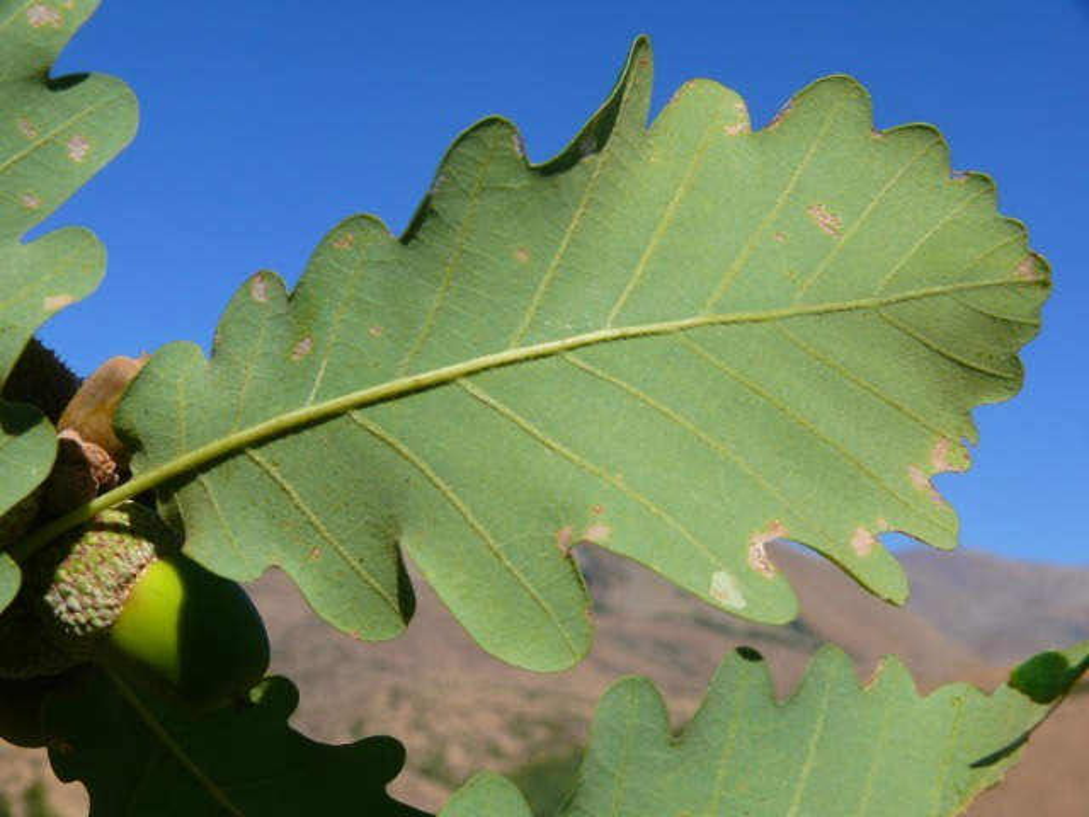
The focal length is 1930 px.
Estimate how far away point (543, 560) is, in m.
0.183
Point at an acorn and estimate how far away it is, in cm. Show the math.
Location: (148, 610)
Edges: (46, 548), (262, 676)
Apparent span = √((262 - 46)² + (676 - 548)²) = 251 px
True span ≈ 2.4 cm
Distance = focal length · true span / apparent span = 1930 · 2.4 / 251 = 18.5 cm
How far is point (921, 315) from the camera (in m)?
0.188
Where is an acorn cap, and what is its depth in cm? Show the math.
Location: (99, 572)
Edges: (50, 637), (148, 508)
Apparent span = √((148 - 50)² + (637 - 508)²) = 162 px
True span ≈ 1.5 cm
Distance = focal length · true span / apparent span = 1930 · 1.5 / 162 = 17.9 cm
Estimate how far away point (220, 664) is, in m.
0.185
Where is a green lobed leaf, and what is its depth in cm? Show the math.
Location: (603, 368)
Edges: (113, 497), (1045, 266)
Apparent span = √((1045 - 113)² + (497 - 266)²) = 960 px
True span ≈ 9.3 cm
Distance = focal length · true span / apparent span = 1930 · 9.3 / 960 = 18.7 cm
